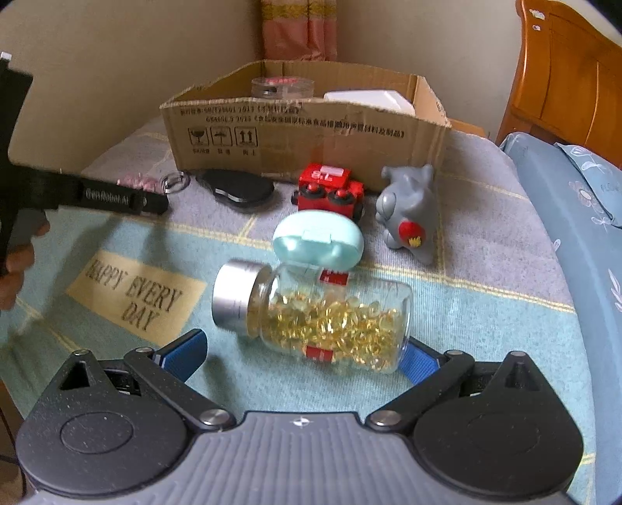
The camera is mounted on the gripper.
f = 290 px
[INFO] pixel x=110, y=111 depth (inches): 14.3
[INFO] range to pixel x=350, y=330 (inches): 4.5
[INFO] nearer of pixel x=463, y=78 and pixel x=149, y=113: pixel x=149, y=113
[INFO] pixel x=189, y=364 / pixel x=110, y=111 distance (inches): 19.0
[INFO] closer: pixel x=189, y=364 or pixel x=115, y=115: pixel x=189, y=364
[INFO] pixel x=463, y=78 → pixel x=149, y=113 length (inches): 43.5
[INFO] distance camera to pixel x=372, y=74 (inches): 13.7
